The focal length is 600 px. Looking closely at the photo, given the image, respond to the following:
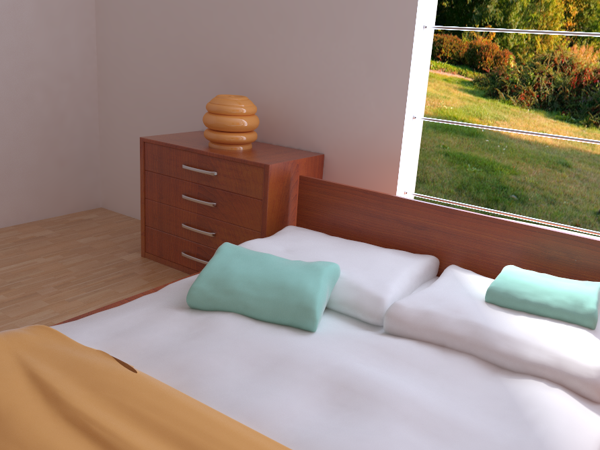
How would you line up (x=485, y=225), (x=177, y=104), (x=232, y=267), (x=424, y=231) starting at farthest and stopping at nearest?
(x=177, y=104) > (x=424, y=231) > (x=485, y=225) > (x=232, y=267)

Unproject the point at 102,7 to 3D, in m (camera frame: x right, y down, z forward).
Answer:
(-1.16, -1.28, 3.50)

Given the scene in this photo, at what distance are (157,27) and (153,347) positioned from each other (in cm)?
222

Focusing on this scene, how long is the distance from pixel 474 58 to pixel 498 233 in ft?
8.23

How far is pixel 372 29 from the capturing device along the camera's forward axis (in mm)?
2518

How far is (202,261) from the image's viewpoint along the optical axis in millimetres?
2798

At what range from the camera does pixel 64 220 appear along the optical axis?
3.59 meters

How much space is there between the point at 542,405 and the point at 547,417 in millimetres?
48

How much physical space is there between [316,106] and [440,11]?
201cm

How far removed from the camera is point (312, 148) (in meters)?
2.82

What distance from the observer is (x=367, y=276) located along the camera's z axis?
199 cm

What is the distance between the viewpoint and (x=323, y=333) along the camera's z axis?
5.70 ft

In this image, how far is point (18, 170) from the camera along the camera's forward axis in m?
3.39

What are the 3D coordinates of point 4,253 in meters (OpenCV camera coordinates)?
(-1.49, 0.14, 3.01)

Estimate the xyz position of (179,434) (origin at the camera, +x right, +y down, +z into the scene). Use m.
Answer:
(-0.24, 0.42, 1.20)

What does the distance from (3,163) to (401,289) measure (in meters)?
2.45

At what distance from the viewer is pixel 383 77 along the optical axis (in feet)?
8.31

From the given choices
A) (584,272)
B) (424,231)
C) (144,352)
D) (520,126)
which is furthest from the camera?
(520,126)

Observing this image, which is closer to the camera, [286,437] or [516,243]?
[286,437]

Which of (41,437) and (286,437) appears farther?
(286,437)

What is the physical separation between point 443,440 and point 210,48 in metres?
2.37

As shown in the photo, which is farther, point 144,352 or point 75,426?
point 144,352

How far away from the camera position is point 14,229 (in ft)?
11.1
